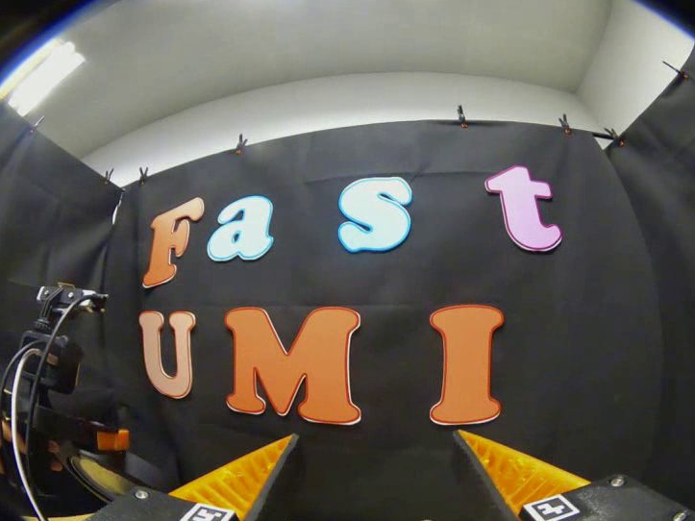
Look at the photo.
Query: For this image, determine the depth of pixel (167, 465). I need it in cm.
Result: Close to 56.9 centimeters.
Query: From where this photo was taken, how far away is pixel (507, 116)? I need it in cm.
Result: About 108.4 centimeters from the camera.
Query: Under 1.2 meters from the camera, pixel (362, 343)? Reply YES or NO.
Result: YES
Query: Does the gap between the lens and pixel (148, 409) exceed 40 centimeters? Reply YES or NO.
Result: YES
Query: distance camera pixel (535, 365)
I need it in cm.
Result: Close to 53.9 centimeters.
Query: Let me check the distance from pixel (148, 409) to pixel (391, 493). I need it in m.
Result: roughly 0.790 meters
